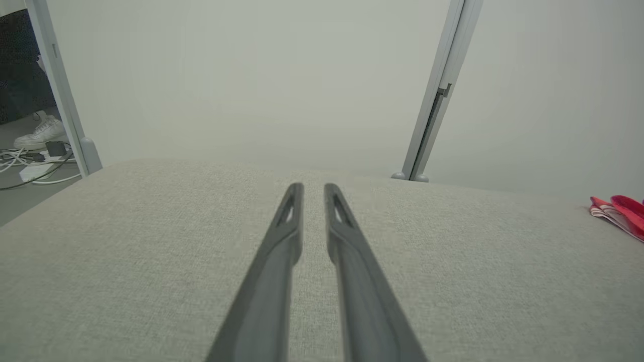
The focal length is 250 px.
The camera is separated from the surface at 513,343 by 195 mm.
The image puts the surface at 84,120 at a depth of 745 mm.
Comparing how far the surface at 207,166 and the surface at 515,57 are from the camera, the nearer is the surface at 207,166.
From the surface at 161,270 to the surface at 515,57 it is 809 mm.
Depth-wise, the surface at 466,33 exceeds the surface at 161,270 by 342 mm.
